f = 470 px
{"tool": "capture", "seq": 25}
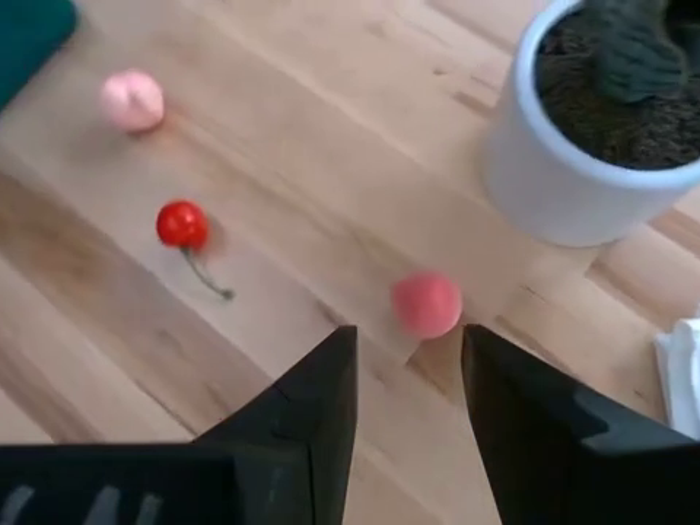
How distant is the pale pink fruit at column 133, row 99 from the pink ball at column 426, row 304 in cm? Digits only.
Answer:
18.5
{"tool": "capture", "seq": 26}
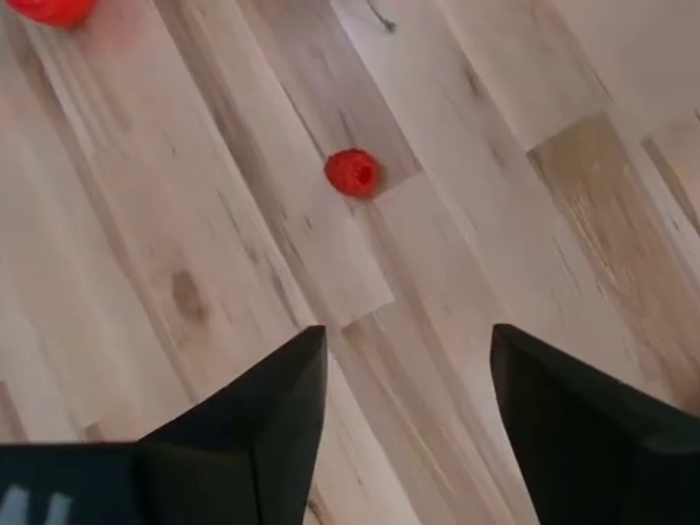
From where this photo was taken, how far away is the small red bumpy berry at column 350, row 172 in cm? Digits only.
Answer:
22.5
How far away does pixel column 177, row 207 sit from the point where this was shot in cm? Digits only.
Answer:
27.9
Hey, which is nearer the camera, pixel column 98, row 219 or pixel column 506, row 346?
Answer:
pixel column 506, row 346
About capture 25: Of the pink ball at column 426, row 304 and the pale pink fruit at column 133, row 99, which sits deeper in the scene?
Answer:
pale pink fruit
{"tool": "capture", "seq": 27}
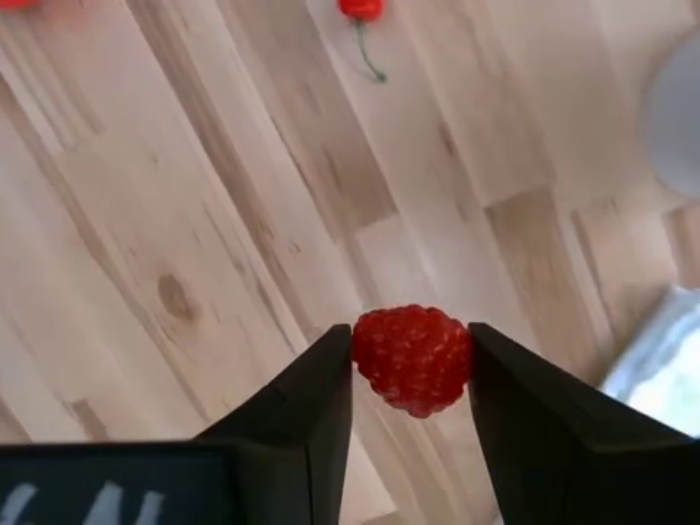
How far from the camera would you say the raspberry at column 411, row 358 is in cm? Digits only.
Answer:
9.5
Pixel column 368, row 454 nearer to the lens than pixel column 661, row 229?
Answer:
no
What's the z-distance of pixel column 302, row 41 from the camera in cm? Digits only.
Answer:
24.7
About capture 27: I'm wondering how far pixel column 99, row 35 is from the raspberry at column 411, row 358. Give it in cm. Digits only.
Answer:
26.7
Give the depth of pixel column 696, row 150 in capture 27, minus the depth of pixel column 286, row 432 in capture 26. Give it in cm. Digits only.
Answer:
12.9
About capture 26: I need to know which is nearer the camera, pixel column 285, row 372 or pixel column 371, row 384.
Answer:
pixel column 285, row 372
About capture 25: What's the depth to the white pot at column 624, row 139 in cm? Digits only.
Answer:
17.6
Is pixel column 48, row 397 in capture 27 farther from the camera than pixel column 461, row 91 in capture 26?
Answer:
yes
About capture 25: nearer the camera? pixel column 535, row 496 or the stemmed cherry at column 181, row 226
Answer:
pixel column 535, row 496
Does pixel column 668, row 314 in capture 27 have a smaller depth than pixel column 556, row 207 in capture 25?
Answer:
no
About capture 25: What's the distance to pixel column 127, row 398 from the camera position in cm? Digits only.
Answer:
23.2
